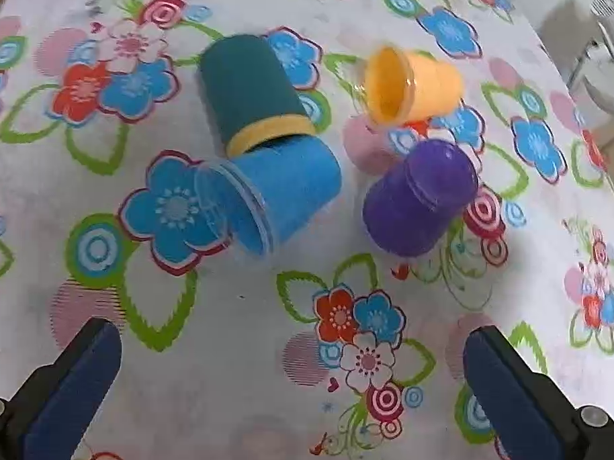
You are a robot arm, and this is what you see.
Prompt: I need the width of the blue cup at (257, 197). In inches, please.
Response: 2.4 in

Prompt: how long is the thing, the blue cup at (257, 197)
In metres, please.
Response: 0.102 m

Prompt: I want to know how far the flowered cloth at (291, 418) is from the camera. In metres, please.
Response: 0.251 m

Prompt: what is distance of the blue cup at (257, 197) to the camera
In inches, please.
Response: 9.3 in

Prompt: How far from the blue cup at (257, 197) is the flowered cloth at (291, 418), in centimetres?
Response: 15.0 cm

